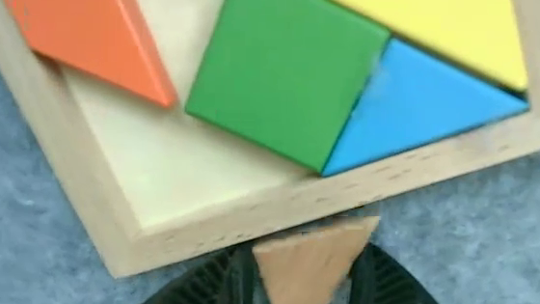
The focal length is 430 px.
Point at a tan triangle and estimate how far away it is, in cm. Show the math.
Pixel: (310, 250)
Edges: (260, 240), (337, 288)
Span in pixels = √((337 − 260)² + (288 − 240)²) = 91 px
True span ≈ 2.4 cm
Depth = focal length × true span / span in pixels = 430 × 2.4 / 91 = 11.3 cm
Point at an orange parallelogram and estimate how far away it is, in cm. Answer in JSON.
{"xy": [78, 11], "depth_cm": 9.8}
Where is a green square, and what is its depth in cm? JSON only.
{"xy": [285, 69], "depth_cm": 9.8}
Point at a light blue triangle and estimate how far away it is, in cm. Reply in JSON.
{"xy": [416, 108], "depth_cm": 9.9}
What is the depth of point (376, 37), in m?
0.094
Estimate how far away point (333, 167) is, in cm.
10.5
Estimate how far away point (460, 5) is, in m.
0.092
